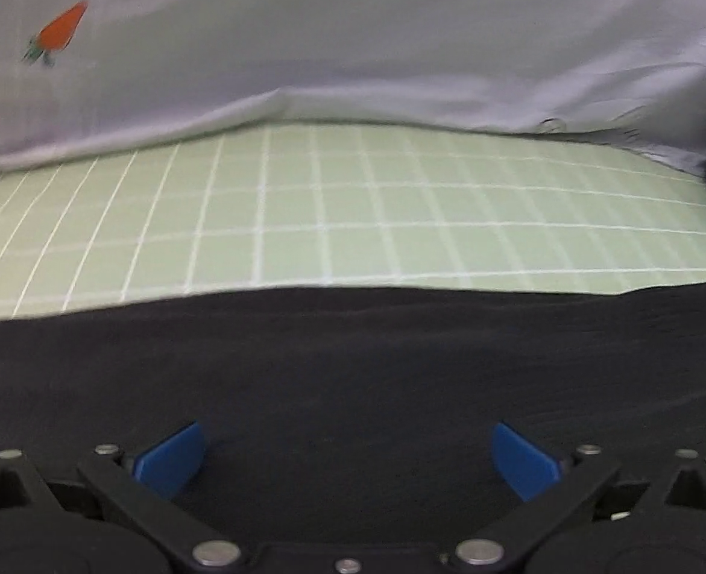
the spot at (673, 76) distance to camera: 32 cm
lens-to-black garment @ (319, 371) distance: 19 cm
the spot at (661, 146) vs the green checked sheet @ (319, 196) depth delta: 10 cm
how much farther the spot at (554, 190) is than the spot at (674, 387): 14 cm
